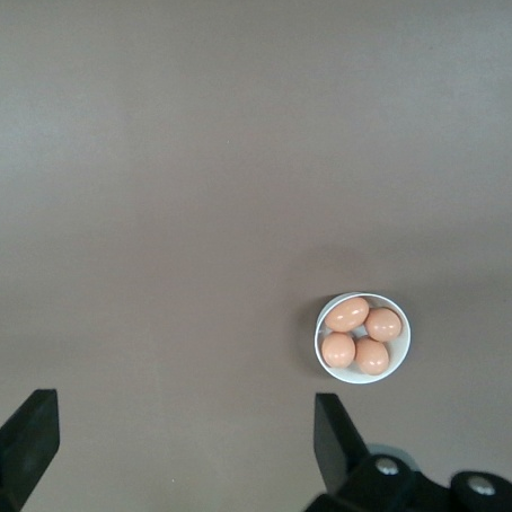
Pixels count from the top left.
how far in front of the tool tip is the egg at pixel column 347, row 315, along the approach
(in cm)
36.9 centimetres

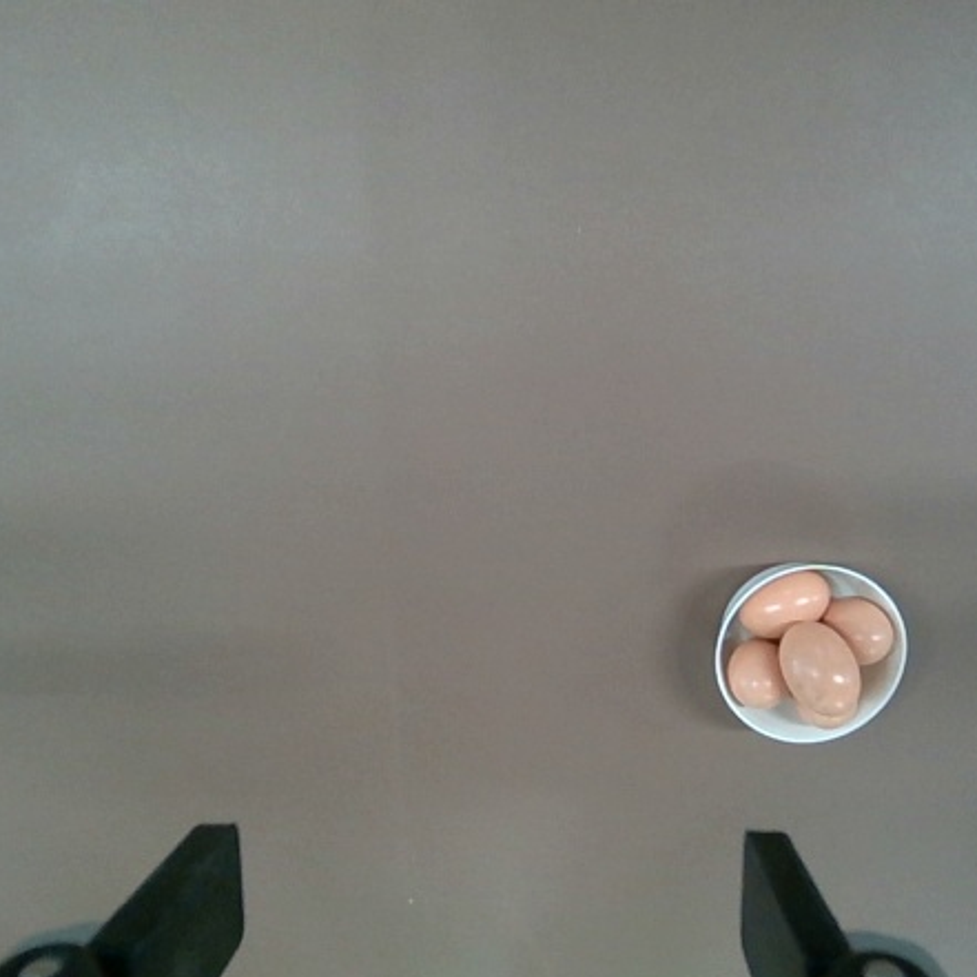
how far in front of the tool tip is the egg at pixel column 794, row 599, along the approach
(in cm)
36.5 centimetres

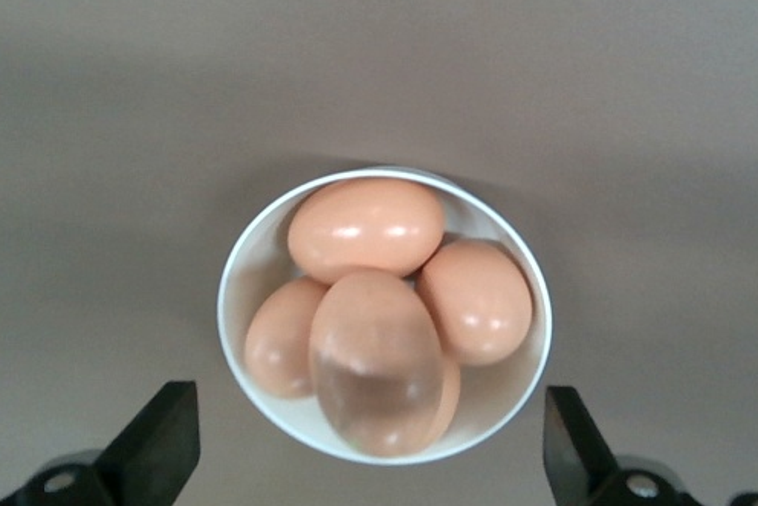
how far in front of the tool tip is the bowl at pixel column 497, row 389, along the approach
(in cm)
5.8 centimetres

